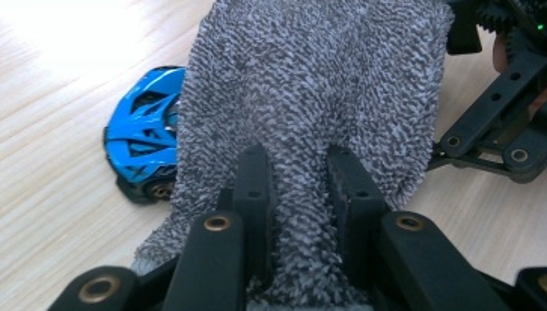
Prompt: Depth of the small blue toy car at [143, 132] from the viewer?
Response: From the viewpoint of this photo, the small blue toy car at [143, 132] is 15.3 centimetres away.

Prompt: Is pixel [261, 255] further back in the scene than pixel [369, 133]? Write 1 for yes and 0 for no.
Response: 0

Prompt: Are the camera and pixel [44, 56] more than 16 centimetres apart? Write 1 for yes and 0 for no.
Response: 1

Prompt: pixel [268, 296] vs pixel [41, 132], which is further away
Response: Comparing how far pixel [268, 296] and pixel [41, 132] are from the camera, the farther is pixel [41, 132].

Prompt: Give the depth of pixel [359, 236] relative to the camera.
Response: The distance from the camera to pixel [359, 236] is 7.6 centimetres.

